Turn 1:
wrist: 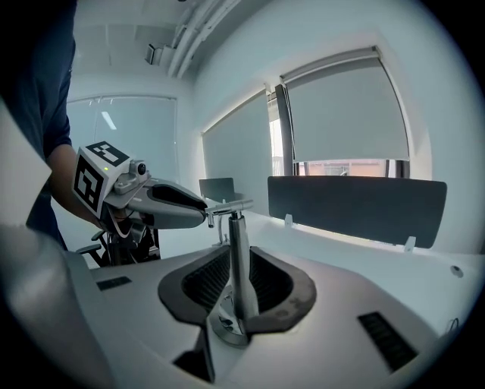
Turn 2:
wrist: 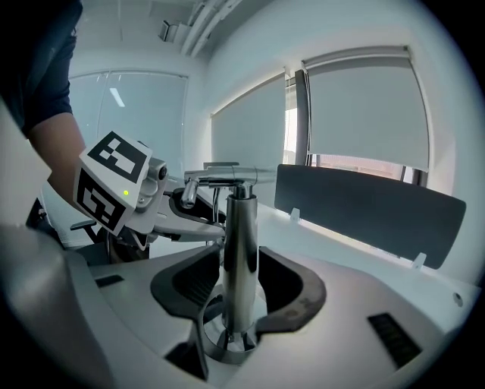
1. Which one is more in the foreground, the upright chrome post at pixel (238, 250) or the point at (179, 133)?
The upright chrome post at pixel (238, 250) is closer.
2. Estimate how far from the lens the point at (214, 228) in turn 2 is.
About 15.6 centimetres.
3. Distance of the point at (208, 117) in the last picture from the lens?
Roughly 149.0 centimetres from the viewpoint.
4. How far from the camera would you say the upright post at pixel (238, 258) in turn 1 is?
It's 12.6 centimetres away.
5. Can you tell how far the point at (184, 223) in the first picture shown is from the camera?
14.2 centimetres, roughly.
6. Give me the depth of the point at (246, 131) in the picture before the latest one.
93.2 centimetres or so.
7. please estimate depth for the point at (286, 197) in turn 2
Maybe 54.1 centimetres.
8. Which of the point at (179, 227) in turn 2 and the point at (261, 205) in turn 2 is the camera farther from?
The point at (261, 205) in turn 2 lies farther out.
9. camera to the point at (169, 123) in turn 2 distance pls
Roughly 123.2 centimetres from the viewpoint.
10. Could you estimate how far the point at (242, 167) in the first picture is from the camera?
Roughly 103.9 centimetres from the viewpoint.
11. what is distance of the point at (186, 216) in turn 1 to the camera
Looks like 14.0 centimetres.
